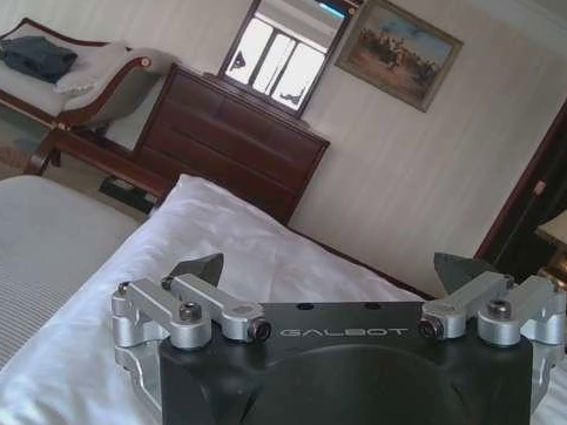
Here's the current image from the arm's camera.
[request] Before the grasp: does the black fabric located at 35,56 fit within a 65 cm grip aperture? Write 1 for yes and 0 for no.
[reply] 1
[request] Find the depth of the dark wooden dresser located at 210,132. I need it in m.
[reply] 3.07
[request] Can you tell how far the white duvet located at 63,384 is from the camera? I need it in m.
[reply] 0.58
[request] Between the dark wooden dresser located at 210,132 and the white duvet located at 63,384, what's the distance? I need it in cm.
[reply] 255
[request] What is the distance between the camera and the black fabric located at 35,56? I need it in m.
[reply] 2.85
